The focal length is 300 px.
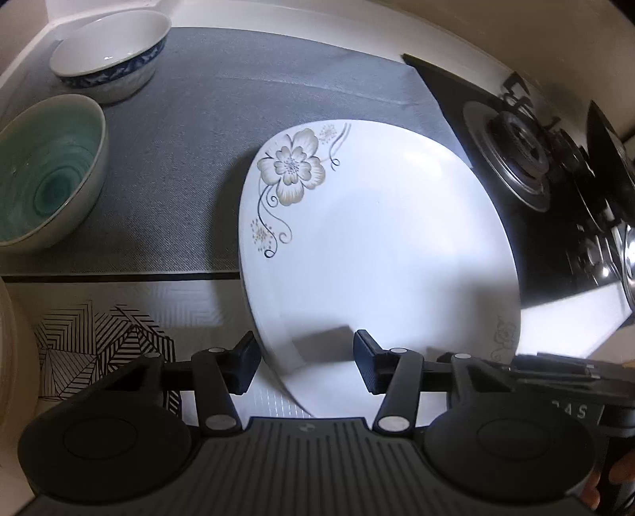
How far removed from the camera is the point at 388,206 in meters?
0.21

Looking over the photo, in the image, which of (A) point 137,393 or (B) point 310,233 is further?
(B) point 310,233

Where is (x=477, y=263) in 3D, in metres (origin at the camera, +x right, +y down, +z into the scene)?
(0.129, 0.000, 0.206)

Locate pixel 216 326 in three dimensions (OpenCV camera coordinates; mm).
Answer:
(-58, 38, 168)

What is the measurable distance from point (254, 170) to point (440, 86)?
1.259ft

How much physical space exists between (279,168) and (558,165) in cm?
57.4

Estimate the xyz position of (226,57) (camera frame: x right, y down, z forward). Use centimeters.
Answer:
(-9.3, -22.2, 25.3)

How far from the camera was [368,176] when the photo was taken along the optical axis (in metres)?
0.20

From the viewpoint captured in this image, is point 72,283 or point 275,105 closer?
point 72,283

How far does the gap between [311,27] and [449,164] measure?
0.31 metres

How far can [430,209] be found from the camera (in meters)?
0.21

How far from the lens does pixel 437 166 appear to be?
0.21 meters

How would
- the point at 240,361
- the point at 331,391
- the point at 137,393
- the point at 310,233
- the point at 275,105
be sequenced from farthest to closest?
1. the point at 275,105
2. the point at 310,233
3. the point at 331,391
4. the point at 240,361
5. the point at 137,393

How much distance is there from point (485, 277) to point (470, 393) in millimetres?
163

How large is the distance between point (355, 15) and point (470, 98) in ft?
0.78

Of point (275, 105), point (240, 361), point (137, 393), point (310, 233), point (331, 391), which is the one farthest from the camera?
point (275, 105)

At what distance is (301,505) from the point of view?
0.04m

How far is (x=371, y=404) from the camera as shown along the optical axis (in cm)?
15.2

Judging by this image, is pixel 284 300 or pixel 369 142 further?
pixel 369 142

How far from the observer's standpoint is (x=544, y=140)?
0.45 metres

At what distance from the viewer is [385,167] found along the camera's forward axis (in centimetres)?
20.7

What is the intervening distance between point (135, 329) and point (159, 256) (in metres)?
0.05

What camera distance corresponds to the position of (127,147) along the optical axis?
0.19 m
